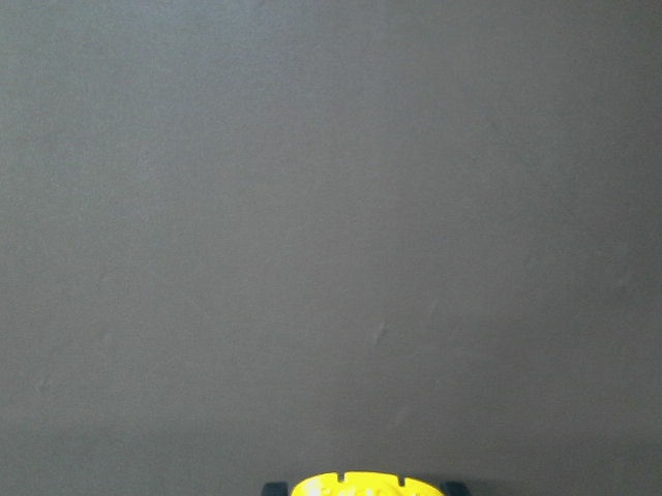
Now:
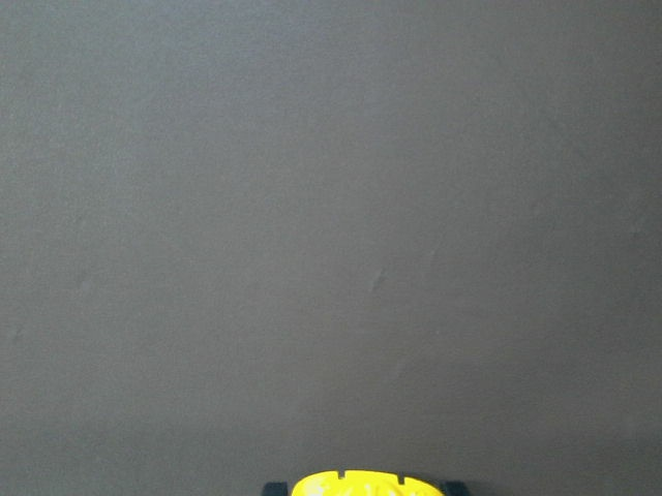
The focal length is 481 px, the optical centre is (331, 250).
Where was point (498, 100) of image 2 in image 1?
[493, 162]
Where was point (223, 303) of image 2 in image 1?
[237, 354]
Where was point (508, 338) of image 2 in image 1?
[504, 386]
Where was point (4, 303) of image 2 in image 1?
[33, 355]
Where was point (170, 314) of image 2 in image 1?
[187, 365]
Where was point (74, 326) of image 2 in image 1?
[98, 376]
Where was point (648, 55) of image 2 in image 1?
[634, 117]
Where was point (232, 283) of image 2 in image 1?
[245, 336]
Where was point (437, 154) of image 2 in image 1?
[436, 213]
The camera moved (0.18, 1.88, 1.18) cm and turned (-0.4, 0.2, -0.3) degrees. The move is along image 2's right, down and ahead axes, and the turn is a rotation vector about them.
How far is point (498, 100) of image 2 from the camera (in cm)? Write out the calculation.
Match in image 1: (493, 162)
Lens distortion: small
With the camera's turn undone = (493, 162) rotated by (0.4, -0.2, 0.3) degrees = (492, 159)
Disparity in y = 159 - 100 = 59 px
Pixels from centre = 159 - 250 = -91 px
Depth = (focal length * move down - pixels from centre * move ahead) / disparity = (481 * 1.88 - (-91) * 1.18) / 59 = (904.28 - (-107.38)) / 59 = 1011.66 / 59 = 17.1 cm
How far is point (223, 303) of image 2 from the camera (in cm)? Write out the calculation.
Match in image 1: (237, 354)
Lens distortion: small
With the camera's turn undone = (237, 354) rotated by (0.4, -0.2, 0.3) degrees = (235, 350)
Disparity in y = 350 - 303 = 47 px
Pixels from centre = 350 - 250 = 100 px
Depth = (focal length * move down - pixels from centre * move ahead) / disparity = (481 * 1.88 - 100 * 1.18) / 47 = (904.28 - 118) / 47 = 786.28 / 47 = 16.7 cm
